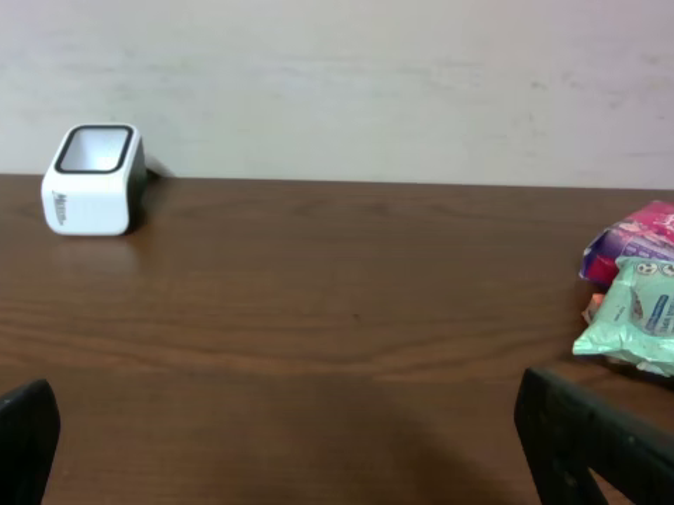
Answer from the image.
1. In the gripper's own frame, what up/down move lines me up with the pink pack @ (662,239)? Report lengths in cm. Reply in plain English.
The up/down offset of the pink pack @ (662,239) from the tool axis, in the gripper's frame, is 8.1 centimeters down.
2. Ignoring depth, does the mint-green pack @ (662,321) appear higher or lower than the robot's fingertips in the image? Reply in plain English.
The mint-green pack @ (662,321) is higher in the image.
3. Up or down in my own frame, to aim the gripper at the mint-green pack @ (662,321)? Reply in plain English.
In the gripper's own frame, pointing straight at the mint-green pack @ (662,321) requires the gripper to move down.
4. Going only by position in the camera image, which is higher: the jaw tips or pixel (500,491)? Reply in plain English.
The jaw tips are higher in the camera image.
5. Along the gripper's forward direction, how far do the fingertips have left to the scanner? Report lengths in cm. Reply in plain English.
37.7 centimeters or so.
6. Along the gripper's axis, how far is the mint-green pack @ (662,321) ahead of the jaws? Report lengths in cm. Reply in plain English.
Approx. 18.7 centimeters.
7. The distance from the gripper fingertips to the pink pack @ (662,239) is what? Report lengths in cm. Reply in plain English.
44.3 centimeters away.
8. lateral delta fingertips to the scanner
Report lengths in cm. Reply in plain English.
About 19.0 centimeters left.
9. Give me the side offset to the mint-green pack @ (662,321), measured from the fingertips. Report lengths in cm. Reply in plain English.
Roughly 25.8 centimeters right for the mint-green pack @ (662,321).
